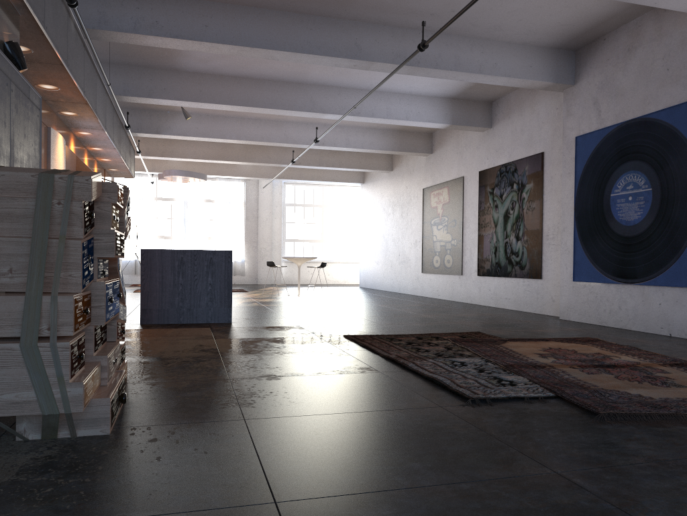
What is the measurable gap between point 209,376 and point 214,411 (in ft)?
3.33

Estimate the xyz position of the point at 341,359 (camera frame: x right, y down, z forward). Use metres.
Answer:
(-0.23, 0.75, 4.99)

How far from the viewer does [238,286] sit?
19377mm

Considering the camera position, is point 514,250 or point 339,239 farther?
point 339,239

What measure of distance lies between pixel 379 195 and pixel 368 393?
14879mm

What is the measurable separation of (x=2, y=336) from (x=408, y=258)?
13.6m

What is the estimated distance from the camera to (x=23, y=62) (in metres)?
4.33

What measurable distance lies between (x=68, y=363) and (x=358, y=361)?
272cm

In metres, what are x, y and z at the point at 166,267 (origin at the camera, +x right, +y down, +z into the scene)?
(-2.60, -0.05, 7.65)

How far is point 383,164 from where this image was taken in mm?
17038

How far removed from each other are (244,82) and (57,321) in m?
8.38

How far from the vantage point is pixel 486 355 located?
16.9ft

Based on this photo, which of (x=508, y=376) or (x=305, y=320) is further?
(x=305, y=320)

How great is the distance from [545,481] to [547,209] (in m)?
8.06

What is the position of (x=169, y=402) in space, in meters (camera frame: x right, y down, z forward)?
(-1.15, 0.76, 3.43)

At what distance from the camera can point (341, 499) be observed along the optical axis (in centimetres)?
205

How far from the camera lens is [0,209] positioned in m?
2.70

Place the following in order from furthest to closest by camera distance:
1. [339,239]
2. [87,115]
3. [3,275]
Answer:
[339,239], [87,115], [3,275]

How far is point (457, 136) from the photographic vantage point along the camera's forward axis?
42.7ft

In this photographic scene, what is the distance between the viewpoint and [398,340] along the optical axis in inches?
241

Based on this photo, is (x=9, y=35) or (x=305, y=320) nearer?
(x=9, y=35)

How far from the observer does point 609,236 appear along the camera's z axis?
7990 millimetres

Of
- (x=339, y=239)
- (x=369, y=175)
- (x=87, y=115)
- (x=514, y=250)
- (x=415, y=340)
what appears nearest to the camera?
(x=415, y=340)
